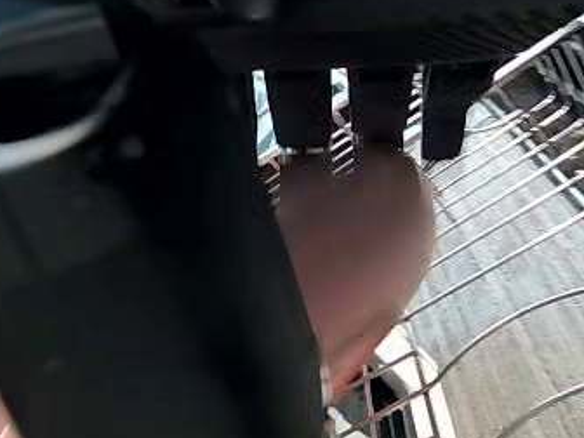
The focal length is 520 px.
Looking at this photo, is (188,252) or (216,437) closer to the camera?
(188,252)

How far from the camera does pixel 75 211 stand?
0.048m

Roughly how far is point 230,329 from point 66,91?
3.3cm

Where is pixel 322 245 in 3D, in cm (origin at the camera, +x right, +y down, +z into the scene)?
(0.6, 0.5, 10.3)

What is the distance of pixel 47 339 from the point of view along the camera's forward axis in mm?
64

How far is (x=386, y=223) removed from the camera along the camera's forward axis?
104 millimetres

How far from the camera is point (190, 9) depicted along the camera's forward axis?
54mm

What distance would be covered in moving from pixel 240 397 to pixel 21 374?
0.028 metres

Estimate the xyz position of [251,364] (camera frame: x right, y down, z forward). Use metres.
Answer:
(-0.006, 0.023, 0.083)

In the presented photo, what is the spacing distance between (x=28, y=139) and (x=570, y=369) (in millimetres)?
690

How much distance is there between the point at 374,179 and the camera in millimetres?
107

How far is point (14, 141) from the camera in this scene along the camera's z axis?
5.4cm

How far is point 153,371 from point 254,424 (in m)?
0.026

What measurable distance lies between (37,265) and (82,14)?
23 mm

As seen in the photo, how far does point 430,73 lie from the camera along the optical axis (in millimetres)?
104

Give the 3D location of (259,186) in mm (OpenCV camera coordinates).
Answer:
(-4, -4, 64)

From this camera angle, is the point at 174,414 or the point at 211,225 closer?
the point at 211,225

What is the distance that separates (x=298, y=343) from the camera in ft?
0.252

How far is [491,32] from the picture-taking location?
0.217ft

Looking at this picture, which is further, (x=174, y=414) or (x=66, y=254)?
(x=174, y=414)
